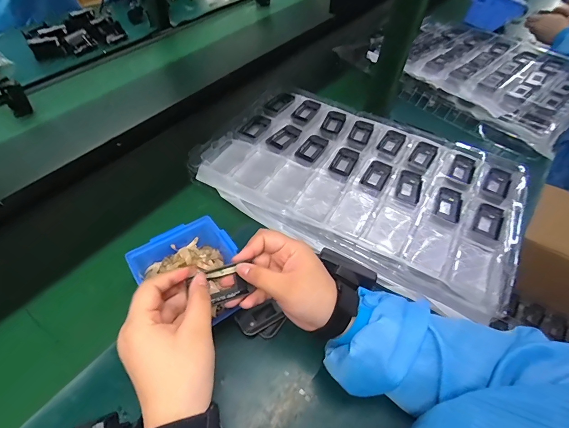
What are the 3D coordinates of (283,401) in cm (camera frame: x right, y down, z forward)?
(-0.2, 21.5, 37.3)

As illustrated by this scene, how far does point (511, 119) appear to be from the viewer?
0.674m

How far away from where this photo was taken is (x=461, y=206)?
532 millimetres

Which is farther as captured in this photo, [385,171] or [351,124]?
[351,124]

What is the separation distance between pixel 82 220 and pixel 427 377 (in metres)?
0.709

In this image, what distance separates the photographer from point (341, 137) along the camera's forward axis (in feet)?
2.026

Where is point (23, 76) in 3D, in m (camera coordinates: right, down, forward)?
(-0.654, -0.343, 0.788)

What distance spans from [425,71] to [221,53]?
672 mm

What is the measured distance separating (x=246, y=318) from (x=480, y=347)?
26.2cm

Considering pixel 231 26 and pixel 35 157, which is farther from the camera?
pixel 231 26

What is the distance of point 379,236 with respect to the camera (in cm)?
49.1

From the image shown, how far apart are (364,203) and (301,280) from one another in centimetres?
24.3

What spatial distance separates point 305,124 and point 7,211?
60.4 centimetres

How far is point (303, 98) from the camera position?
699 millimetres

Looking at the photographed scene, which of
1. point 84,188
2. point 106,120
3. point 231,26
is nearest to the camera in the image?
point 84,188

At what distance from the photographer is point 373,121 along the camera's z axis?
651mm

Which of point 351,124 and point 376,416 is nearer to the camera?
point 376,416

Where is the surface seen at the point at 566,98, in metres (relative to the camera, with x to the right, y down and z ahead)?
(0.554, -0.226, 0.691)

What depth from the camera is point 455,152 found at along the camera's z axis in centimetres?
60.6

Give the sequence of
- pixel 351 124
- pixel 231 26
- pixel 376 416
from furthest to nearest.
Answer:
1. pixel 231 26
2. pixel 351 124
3. pixel 376 416

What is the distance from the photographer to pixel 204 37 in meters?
1.066

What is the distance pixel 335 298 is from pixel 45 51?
0.953 m

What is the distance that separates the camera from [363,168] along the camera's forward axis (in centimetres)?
57.9
